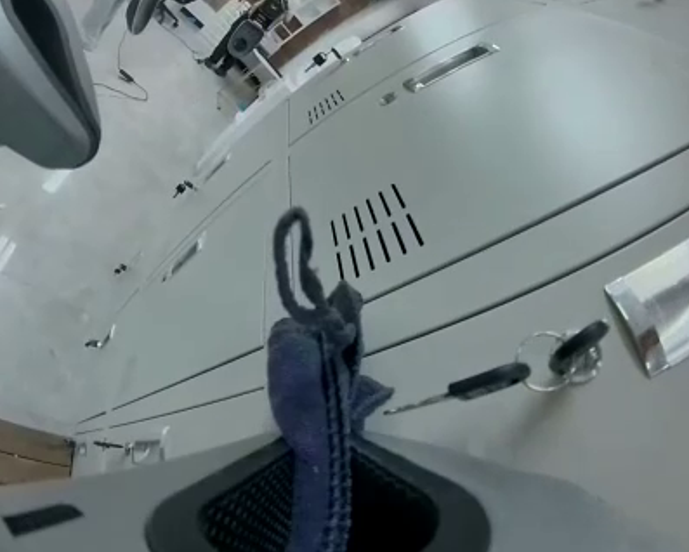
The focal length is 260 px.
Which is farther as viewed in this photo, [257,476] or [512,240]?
[512,240]

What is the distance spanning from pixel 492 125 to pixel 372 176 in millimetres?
99

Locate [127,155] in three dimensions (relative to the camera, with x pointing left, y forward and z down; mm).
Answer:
(1216, 1157, -725)

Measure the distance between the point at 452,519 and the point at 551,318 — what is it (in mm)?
93

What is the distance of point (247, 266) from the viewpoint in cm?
25.1

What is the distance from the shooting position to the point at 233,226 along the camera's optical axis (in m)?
0.321

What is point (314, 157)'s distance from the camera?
0.285m

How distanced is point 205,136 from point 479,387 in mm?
2514

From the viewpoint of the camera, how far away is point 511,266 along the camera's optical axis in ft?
0.390

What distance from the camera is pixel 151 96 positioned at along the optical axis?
5.003ft

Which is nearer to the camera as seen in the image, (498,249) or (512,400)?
(512,400)

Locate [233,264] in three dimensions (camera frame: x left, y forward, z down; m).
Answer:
(0.121, 0.271, -0.014)

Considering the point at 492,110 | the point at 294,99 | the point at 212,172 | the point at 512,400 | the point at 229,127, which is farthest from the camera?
the point at 229,127

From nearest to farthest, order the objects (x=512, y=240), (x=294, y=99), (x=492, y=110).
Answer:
(x=512, y=240), (x=492, y=110), (x=294, y=99)

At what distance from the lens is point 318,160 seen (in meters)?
0.276

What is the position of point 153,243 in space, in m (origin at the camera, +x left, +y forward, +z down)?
(0.512, 0.604, -0.097)

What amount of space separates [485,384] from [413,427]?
0.051 m

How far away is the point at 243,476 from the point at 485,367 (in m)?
0.103

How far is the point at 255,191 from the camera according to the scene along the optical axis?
13.10 inches

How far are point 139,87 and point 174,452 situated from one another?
2477 millimetres

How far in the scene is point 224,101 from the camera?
2.424 meters

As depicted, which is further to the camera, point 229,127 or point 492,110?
point 229,127

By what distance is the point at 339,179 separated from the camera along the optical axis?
23.5cm
